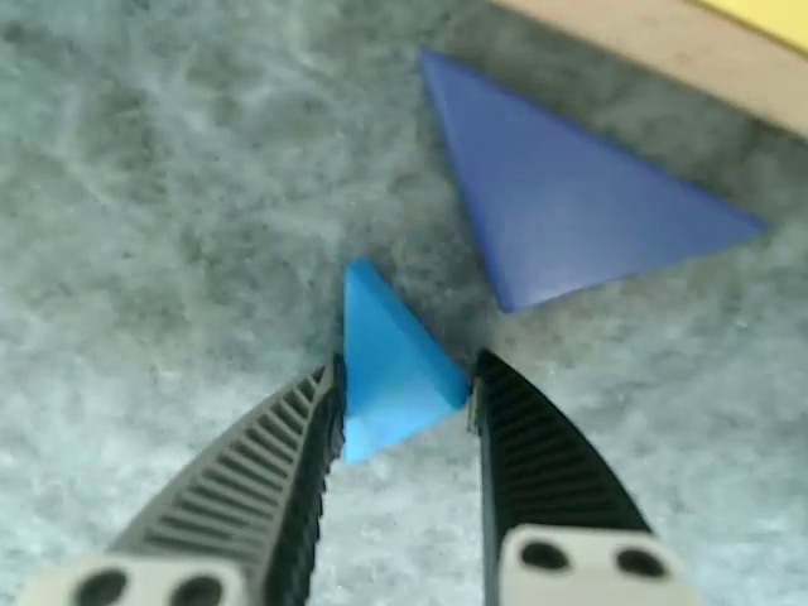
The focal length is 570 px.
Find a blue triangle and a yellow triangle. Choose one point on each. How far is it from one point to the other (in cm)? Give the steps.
Blue triangle: at (571, 213), depth: about 9.8 cm
Yellow triangle: at (775, 19), depth: about 8.7 cm
Offset in the image plane: about 4.0 cm
Depth offset = 9.8 - 8.7 = 1.1 cm
Straight-line distance = sqrt(offset in the image plane^2 + depth offset^2) = sqrt(4.0^2 + 1.1^2) = 4.1 cm
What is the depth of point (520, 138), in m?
0.092
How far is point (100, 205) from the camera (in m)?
0.101
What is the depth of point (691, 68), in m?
0.089
